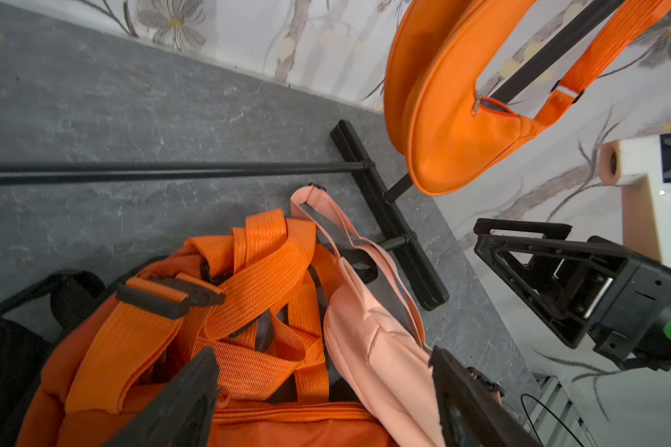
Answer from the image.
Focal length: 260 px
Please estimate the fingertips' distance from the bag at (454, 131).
8.9 inches.
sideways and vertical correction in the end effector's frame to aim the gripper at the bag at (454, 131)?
Right 4.7 inches, then up 1.6 inches.
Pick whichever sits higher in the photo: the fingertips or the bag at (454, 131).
The bag at (454, 131).
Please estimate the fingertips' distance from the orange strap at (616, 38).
12.6 inches.
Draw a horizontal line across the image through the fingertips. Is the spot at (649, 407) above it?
No.
